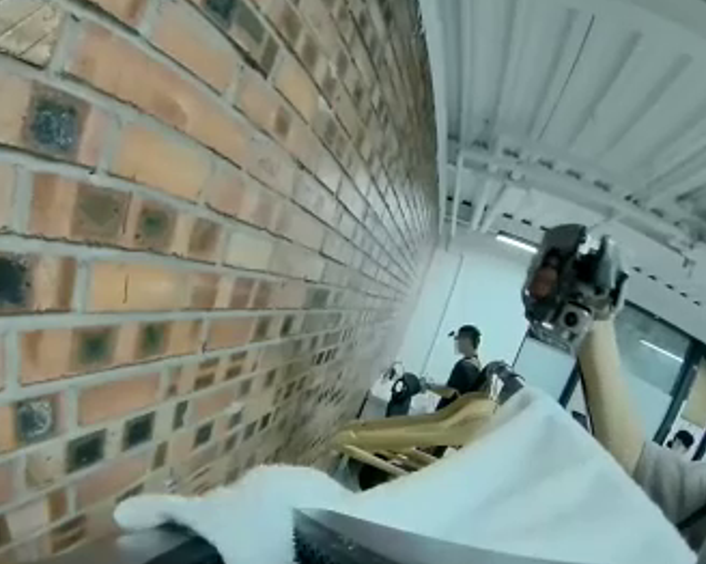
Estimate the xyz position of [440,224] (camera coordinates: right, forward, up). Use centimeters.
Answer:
(93.4, 363.8, 61.6)

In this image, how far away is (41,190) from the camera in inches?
6.51

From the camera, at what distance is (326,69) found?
1.659ft

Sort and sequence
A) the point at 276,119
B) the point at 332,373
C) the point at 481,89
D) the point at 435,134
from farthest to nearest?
the point at 481,89 > the point at 435,134 > the point at 332,373 > the point at 276,119

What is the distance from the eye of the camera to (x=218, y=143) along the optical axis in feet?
1.092

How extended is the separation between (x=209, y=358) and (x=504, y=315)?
405.2 centimetres

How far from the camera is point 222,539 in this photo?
0.064m

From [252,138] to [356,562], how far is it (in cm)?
42.7

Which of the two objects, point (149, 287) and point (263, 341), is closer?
point (149, 287)

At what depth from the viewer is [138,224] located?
10.20 inches

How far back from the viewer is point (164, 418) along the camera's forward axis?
13.68 inches

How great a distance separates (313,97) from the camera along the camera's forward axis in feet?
1.624

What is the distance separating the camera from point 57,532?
19.0 cm

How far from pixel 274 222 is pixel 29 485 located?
46.1cm

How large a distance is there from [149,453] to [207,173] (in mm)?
362

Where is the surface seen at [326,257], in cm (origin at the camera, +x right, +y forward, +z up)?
(-5.8, 73.7, 5.6)

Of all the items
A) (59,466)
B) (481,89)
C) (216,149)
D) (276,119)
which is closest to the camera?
(59,466)

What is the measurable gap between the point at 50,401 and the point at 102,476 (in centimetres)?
14.0

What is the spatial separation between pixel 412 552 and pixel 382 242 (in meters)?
1.188

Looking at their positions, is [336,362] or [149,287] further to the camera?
[336,362]

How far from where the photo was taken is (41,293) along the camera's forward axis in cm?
17.7

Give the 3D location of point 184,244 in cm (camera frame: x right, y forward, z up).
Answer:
(-17.8, 32.2, 4.7)
